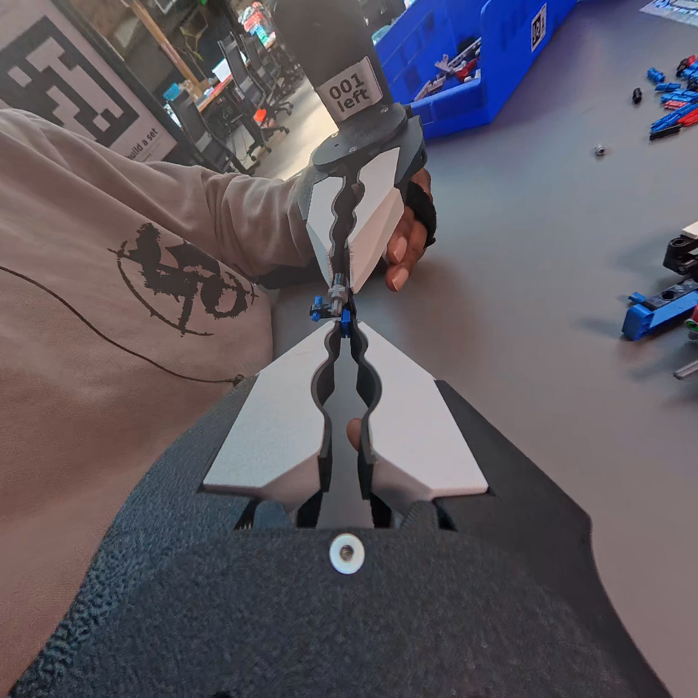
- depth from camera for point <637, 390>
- about 15.1 centimeters
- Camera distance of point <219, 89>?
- about 336.9 centimeters
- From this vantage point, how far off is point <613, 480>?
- about 13.8 centimeters
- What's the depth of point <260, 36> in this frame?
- about 432.9 centimeters
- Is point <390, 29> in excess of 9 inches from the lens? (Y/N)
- Y
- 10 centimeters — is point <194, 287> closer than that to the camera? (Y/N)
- N
